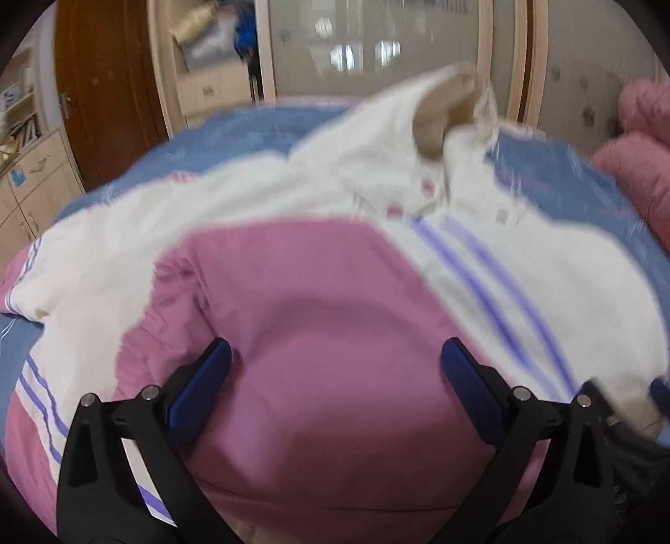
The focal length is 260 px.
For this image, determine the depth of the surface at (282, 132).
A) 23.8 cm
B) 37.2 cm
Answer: B
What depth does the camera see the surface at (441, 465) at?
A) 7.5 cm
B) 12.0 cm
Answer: A
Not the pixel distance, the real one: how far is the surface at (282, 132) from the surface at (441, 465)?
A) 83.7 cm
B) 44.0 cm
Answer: B
